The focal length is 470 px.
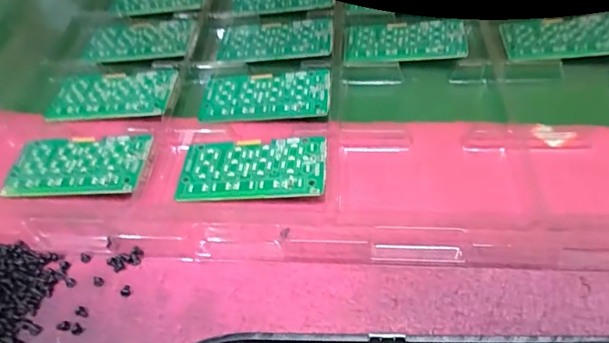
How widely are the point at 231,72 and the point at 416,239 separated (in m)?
0.20

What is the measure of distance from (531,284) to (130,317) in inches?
8.46

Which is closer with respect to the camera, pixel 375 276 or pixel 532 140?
pixel 375 276

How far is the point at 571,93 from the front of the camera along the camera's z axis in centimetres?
34.6

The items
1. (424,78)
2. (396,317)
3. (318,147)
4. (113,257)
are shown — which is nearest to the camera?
(396,317)

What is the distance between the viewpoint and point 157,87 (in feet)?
1.17

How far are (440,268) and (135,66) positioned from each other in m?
0.28

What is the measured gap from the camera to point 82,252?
10.97 inches

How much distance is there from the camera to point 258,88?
35.5 centimetres

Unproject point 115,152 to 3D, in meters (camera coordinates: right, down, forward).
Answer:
(-0.127, -0.013, 0.317)

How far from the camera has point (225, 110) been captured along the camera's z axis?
0.34 meters

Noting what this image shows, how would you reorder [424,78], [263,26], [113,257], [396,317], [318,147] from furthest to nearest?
[263,26]
[424,78]
[318,147]
[113,257]
[396,317]

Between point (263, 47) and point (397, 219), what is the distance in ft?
0.63

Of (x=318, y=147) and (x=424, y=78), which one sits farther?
(x=424, y=78)

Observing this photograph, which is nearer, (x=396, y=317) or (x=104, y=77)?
(x=396, y=317)

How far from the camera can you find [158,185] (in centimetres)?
30.4

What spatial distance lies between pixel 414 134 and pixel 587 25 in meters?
0.18

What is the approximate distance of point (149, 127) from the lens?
33.0 centimetres

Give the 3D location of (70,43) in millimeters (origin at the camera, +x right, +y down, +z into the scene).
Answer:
(-202, -111, 409)

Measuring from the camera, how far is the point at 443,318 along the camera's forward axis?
0.24 meters

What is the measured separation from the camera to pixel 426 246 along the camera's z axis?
0.27 m

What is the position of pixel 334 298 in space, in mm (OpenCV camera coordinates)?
(16, 68, 254)

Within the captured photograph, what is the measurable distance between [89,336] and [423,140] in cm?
23.2
